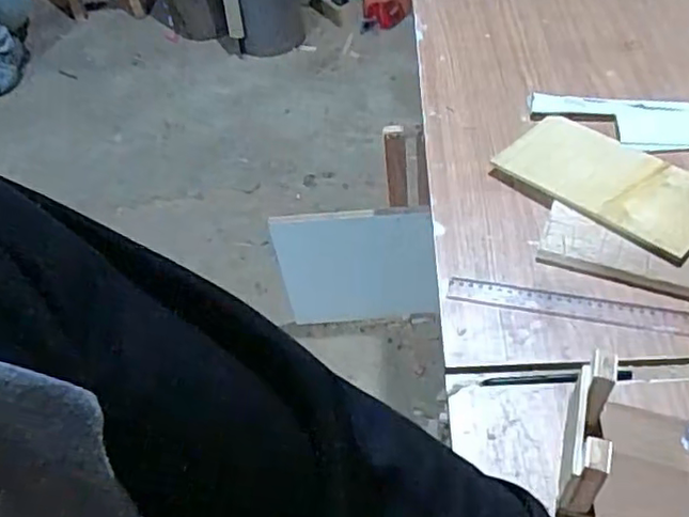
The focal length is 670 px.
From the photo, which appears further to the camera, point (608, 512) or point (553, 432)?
point (553, 432)

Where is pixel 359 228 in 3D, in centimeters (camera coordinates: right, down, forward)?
(3.2, -6.3, 136.5)

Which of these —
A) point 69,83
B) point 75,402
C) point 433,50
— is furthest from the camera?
point 69,83

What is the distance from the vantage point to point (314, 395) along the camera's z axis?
0.328 metres

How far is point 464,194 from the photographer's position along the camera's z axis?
0.769 metres

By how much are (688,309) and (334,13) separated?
2156 millimetres

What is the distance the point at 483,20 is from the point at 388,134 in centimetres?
26.1

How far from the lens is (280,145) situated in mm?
2055

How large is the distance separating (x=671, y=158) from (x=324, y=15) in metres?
1.974

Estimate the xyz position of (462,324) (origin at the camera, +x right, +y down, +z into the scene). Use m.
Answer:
(0.117, 0.065, 0.660)

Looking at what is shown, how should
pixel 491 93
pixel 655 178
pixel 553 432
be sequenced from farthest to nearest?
pixel 491 93 → pixel 655 178 → pixel 553 432

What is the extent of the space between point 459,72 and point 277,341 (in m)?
0.710

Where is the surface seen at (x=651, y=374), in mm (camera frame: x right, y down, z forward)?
(284, 107, 607)

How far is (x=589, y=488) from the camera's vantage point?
50.2 centimetres

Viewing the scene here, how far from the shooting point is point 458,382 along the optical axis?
0.623 m

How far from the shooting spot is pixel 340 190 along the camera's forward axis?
6.256 feet

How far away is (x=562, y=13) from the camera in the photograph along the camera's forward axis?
0.981 meters

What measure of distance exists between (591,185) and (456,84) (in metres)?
0.266

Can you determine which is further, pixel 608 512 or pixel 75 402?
pixel 608 512

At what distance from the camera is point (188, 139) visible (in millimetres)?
2205

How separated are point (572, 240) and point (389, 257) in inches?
29.32

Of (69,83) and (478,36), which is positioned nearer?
(478,36)

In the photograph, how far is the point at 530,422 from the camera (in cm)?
59.2
